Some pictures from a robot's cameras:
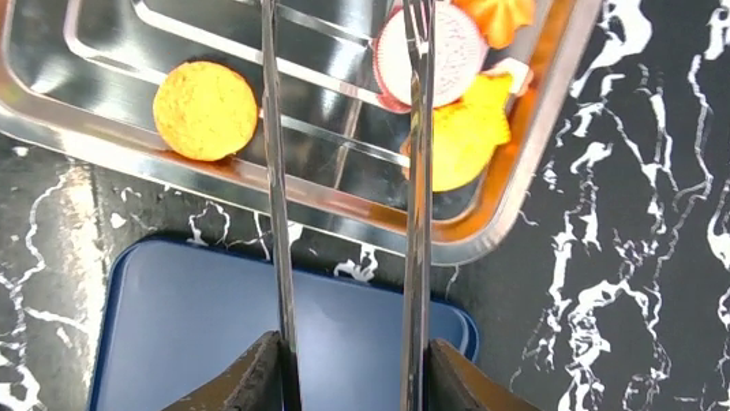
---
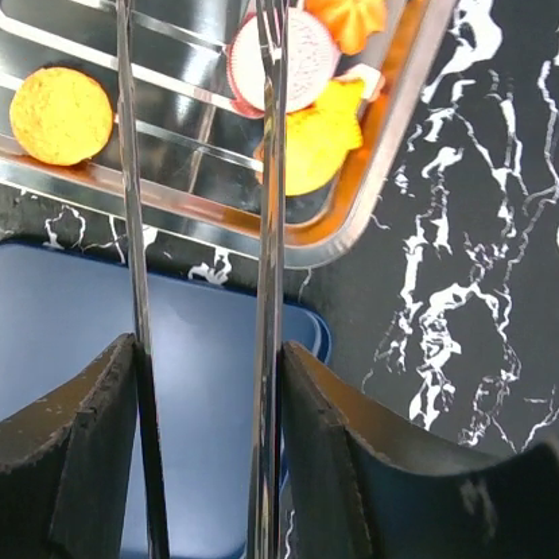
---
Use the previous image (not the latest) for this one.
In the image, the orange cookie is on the left.
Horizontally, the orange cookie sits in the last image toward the left.
